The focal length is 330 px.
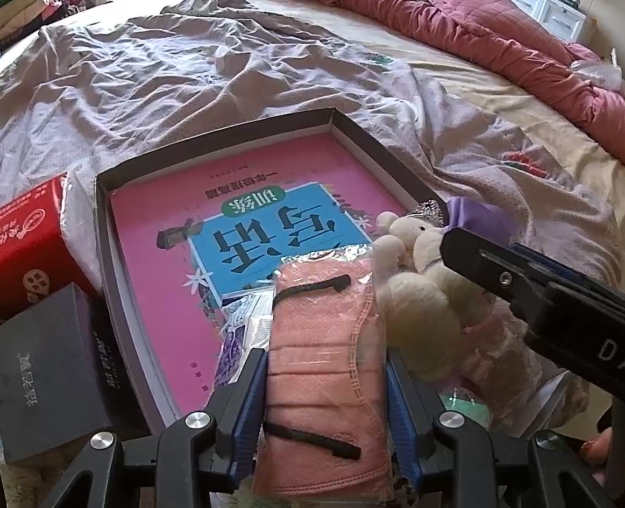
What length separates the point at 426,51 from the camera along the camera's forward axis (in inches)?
23.82

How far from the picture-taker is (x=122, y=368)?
0.140m

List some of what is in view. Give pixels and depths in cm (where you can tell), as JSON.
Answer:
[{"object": "dark grey box", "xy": [45, 369]}, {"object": "purple hat", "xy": [481, 220], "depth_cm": 15.6}, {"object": "shallow box", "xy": [222, 149], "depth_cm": 26.7}, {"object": "pink book", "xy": [179, 240], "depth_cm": 21.7}]

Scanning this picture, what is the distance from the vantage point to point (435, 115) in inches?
13.90

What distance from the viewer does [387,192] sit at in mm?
270

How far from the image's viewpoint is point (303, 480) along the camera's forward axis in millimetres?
84

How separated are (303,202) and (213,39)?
1.536ft

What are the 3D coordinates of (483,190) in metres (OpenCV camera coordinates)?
(0.159, -0.061, 0.276)

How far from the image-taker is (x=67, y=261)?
0.433 feet

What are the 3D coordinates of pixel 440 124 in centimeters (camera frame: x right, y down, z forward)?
(14.8, -15.4, 34.4)

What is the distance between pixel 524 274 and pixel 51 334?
0.653 ft

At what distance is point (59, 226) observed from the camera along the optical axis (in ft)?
0.417

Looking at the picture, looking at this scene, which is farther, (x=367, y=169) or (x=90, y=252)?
(x=367, y=169)

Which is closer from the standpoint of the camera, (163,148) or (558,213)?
(163,148)

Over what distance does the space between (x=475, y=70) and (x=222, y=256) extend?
66.0 cm

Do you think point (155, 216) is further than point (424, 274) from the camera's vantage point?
Yes

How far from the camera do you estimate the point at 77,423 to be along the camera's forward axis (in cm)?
9.7

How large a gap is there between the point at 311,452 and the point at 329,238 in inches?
6.34
